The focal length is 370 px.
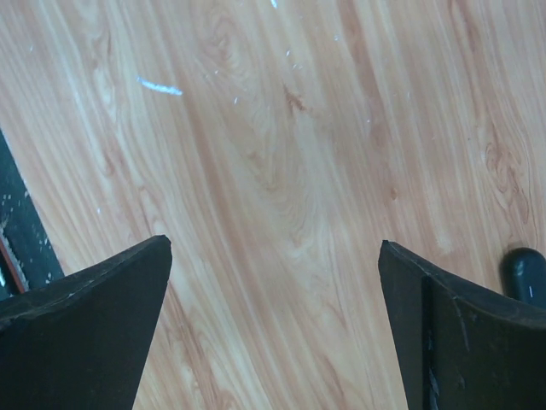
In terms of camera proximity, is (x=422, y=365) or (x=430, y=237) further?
(x=430, y=237)

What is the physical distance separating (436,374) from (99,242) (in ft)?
0.821

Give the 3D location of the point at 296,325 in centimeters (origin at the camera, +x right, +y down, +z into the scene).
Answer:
(2.0, 9.9, 30.1)

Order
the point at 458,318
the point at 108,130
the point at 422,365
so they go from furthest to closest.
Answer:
the point at 108,130, the point at 422,365, the point at 458,318

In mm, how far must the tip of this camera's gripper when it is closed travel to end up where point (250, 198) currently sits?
139

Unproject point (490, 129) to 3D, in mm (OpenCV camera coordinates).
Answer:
(189, -65, 307)

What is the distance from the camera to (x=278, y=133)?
0.930ft

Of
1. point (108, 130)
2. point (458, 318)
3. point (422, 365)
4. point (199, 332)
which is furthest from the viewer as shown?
point (199, 332)

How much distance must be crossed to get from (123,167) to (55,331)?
209 mm

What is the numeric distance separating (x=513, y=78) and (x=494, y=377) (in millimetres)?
326

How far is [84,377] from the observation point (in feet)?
0.294

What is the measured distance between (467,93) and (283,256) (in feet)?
0.679

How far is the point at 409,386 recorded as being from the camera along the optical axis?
111 millimetres

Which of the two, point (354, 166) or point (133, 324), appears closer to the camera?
point (133, 324)

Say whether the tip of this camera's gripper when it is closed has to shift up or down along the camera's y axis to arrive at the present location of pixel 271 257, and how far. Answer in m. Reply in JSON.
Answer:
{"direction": "down", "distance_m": 0.025}

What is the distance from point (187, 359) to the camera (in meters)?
0.292

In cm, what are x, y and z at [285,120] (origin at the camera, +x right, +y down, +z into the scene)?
(1.0, -6.6, 28.3)

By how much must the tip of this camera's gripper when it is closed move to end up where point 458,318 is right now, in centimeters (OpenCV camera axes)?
(4.0, 0.7, -7.2)

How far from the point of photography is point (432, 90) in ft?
0.973

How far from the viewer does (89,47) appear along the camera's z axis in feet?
0.852

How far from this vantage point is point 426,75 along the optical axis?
11.60 inches

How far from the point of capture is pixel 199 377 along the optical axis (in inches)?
11.60

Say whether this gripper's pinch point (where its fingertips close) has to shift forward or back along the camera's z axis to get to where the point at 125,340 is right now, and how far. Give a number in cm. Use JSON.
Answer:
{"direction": "back", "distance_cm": 3.9}

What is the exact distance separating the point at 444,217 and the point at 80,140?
0.295 m

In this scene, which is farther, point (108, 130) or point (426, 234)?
point (426, 234)

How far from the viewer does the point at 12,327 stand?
0.067m

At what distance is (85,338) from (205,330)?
0.697ft
